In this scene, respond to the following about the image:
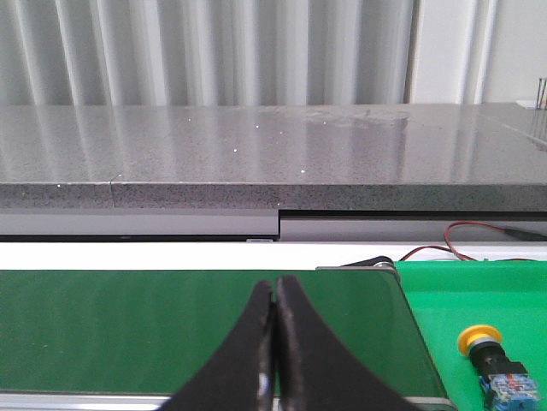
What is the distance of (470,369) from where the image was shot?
379 mm

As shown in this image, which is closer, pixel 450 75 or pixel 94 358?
pixel 94 358

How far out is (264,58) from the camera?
3.292 ft

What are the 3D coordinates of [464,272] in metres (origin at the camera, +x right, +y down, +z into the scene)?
(0.219, 0.087, 0.479)

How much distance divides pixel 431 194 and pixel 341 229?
12.8 centimetres

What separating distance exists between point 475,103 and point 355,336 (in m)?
0.940

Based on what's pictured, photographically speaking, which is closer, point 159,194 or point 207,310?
point 207,310

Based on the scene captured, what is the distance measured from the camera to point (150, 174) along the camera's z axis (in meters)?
0.591

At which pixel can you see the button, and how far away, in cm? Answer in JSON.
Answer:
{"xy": [494, 360], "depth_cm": 34.8}

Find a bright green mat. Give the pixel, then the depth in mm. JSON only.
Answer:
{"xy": [478, 300], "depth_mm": 470}

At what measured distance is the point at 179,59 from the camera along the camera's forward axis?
1022 millimetres

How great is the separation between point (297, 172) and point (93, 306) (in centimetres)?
32.6

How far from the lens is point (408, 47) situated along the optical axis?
3.358 feet

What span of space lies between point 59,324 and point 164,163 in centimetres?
33.9

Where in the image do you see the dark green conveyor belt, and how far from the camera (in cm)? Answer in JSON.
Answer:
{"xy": [171, 326], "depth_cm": 33.4}

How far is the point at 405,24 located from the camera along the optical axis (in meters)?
1.001

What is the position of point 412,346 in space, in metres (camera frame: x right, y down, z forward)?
(0.103, 0.110, 0.310)

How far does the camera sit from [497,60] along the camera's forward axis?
1035mm

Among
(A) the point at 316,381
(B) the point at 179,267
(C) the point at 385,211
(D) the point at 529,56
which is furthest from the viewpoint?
(D) the point at 529,56

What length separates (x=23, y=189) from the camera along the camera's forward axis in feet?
1.850
